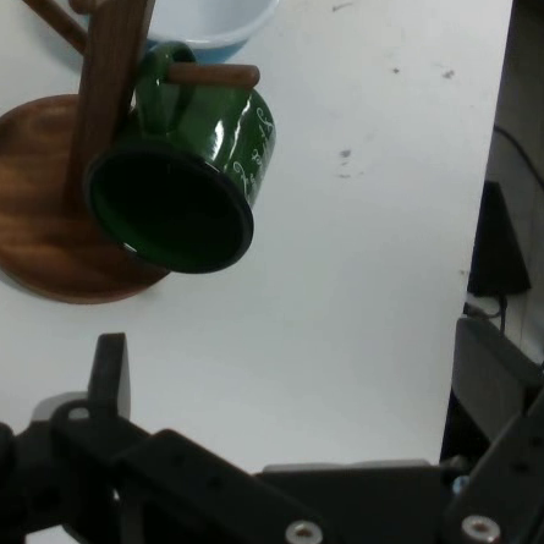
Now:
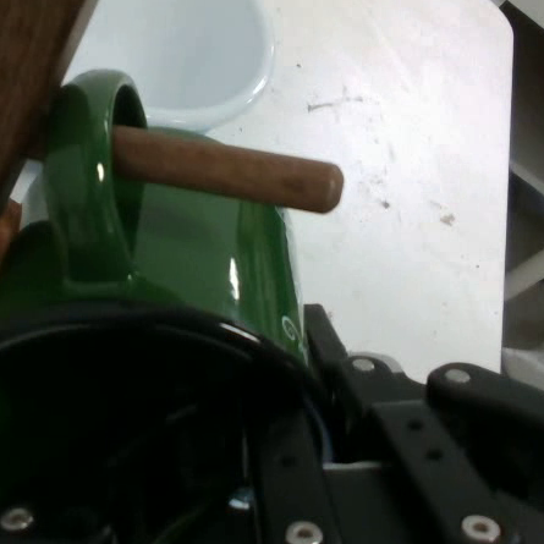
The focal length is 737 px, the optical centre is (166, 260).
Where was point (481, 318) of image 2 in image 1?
[471, 142]
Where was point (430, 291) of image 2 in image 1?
[430, 128]
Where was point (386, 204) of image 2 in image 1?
[396, 70]
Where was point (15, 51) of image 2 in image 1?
[121, 43]
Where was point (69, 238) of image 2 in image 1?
[152, 111]
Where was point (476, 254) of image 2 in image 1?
[471, 97]
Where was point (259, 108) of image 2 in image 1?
[294, 18]
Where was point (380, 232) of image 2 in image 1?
[390, 92]
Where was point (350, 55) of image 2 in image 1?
out of view
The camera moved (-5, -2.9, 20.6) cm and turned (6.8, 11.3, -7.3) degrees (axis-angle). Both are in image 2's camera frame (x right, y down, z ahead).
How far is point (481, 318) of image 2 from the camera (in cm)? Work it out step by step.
In image 1: (471, 142)
Lens distortion: small
Without the rotation = (471, 142) rotated by (-6.8, -11.3, 7.3) degrees = (316, 263)
Disparity in x = 316 - 481 = -165 px
Pixels from centre = 316 - 166 = 150 px
Depth = (focal length * move right - pixels from centre * move ahead) / disparity = (737 * (-5) - 150 * 20.6) / (-165) = (-3685 - 3090) / (-165) = -6775 / (-165) = 41.1 cm
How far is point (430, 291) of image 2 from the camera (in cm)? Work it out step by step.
In image 1: (430, 128)
Lens distortion: small
Without the rotation = (430, 128) rotated by (-6.8, -11.3, 7.3) degrees = (281, 245)
Disparity in x = 281 - 430 = -149 px
Pixels from centre = 281 - 166 = 115 px
Depth = (focal length * move right - pixels from centre * move ahead) / disparity = (737 * (-5) - 115 * 20.6) / (-149) = (-3685 - 2369) / (-149) = -6054 / (-149) = 40.6 cm
